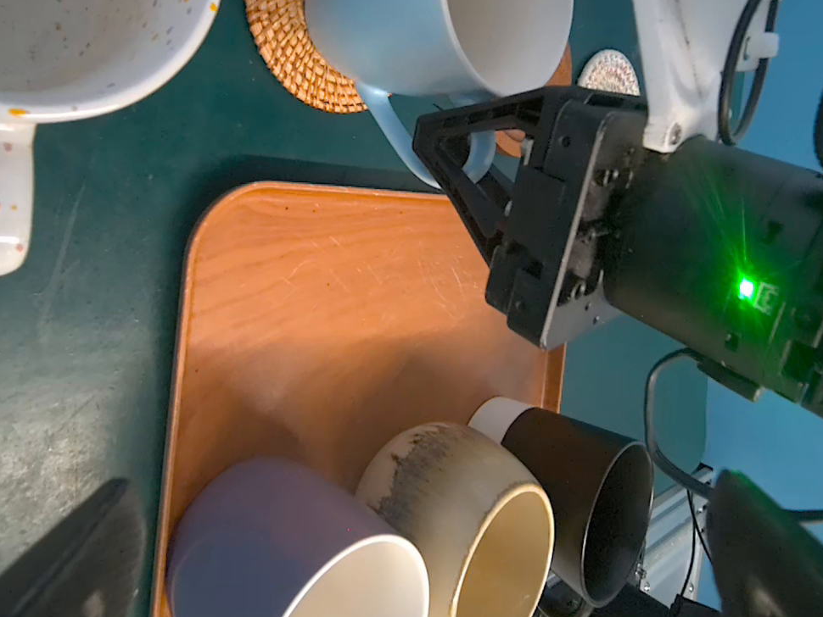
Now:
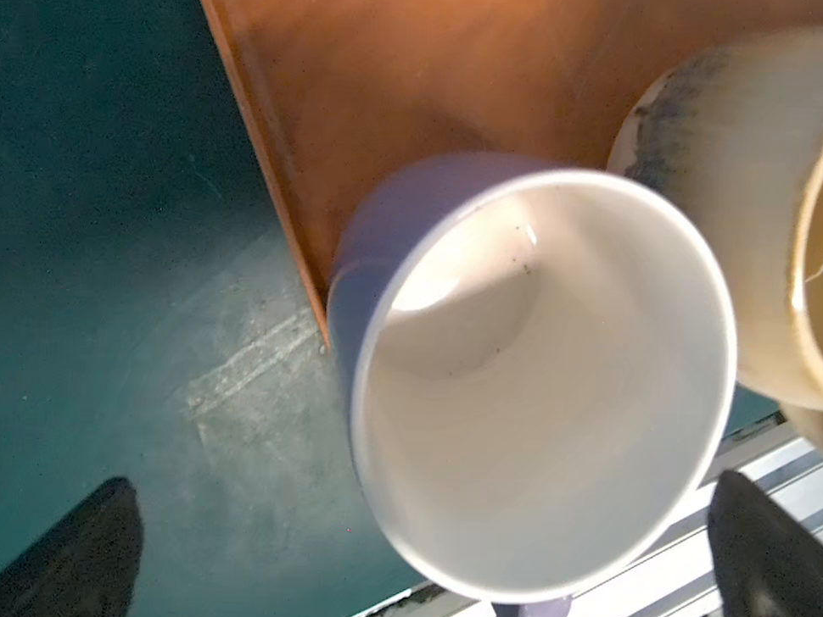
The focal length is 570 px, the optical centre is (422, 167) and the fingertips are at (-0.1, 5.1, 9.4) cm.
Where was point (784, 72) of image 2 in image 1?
[470, 475]
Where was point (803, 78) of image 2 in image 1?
[478, 483]
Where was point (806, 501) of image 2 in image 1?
out of view
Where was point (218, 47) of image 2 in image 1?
[178, 345]
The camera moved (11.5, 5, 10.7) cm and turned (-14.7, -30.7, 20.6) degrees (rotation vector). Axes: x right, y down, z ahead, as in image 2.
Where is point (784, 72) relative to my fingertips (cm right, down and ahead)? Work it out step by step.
Match in image 1: (470, 475)
Lens distortion: small, but non-square pixels can throw off triangulation
Estimated depth ≈ 14.5 cm
Right of the camera = (x − centre x) × depth ÷ focal length = (784 − 422) × 14.5 ÷ 570 = 9.2 cm
Down from the camera = (y − centre y) × depth ÷ focal length = (72 − 167) × 14.5 ÷ 570 = -2.4 cm
Offset = (right, down, depth) − fingertips = (9.2, -2.4, 14.5) − (-0.1, 5.1, 9.4) = (9.3, -7.5, 5.1) cm
Between the fingers? no
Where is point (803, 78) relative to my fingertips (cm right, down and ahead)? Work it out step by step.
Match in image 1: (478, 483)
Lens distortion: small, but non-square pixels can throw off triangulation
Estimated depth ≈ 14.0 cm
Right of the camera = (x − centre x) × depth ÷ focal length = (803 − 422) × 14.0 ÷ 570 = 9.4 cm
Down from the camera = (y − centre y) × depth ÷ focal length = (78 − 167) × 14.0 ÷ 570 = -2.2 cm
Offset = (right, down, depth) − fingertips = (9.4, -2.2, 14.0) − (-0.1, 5.1, 9.4) = (9.5, -7.3, 4.6) cm
Between the fingers? no
